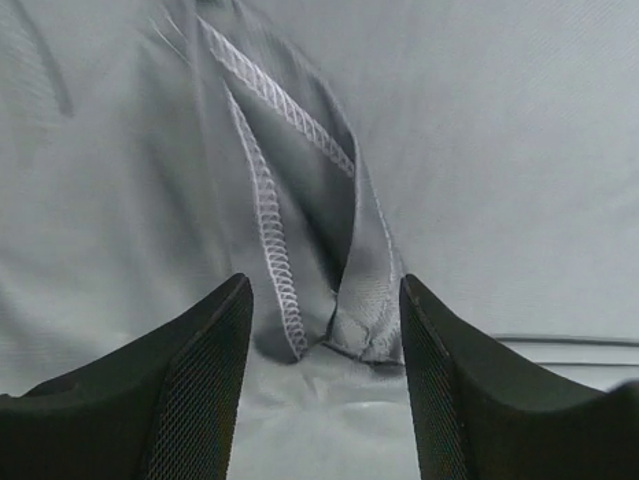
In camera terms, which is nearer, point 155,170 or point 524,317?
point 155,170

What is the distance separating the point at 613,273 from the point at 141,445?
18.3 centimetres

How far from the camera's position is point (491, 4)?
0.484 ft

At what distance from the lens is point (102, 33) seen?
139 mm

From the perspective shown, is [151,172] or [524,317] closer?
[151,172]

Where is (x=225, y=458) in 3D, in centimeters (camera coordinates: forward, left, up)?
(11.9, 2.0, -4.8)

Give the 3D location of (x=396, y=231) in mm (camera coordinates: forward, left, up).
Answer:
(176, -26, 3)

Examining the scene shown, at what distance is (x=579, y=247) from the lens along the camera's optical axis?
0.620ft

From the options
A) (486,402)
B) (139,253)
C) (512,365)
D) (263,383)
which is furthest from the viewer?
(263,383)

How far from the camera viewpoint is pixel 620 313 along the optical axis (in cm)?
20.6

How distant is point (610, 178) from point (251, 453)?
166mm

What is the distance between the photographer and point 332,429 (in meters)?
0.212

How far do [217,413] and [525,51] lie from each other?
130 mm

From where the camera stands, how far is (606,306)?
20.3 centimetres

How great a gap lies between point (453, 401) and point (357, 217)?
0.315 ft

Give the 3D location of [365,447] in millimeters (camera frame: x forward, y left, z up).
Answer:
(218, -19, -83)

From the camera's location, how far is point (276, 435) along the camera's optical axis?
8.21 inches

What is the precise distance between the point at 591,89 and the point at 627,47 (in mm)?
16

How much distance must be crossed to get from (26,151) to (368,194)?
0.321ft

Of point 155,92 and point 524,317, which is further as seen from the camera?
point 524,317

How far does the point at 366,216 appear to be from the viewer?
170 mm

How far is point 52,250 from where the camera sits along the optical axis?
0.163 meters

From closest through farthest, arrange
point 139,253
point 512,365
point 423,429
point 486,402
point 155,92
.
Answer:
1. point 486,402
2. point 512,365
3. point 423,429
4. point 155,92
5. point 139,253
